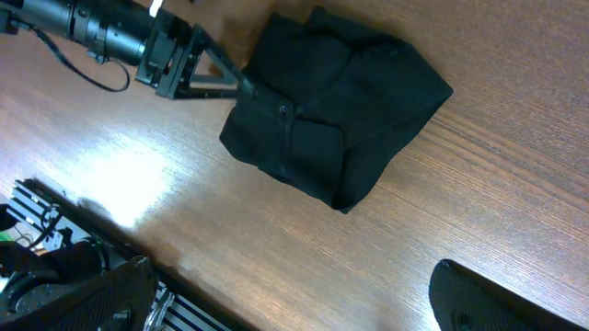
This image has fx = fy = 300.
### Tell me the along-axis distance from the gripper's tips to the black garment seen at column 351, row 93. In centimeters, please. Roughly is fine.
25 cm forward.

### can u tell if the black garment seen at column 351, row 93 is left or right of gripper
My answer: right.

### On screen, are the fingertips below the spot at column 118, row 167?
Yes.

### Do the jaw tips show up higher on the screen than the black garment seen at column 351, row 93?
No.

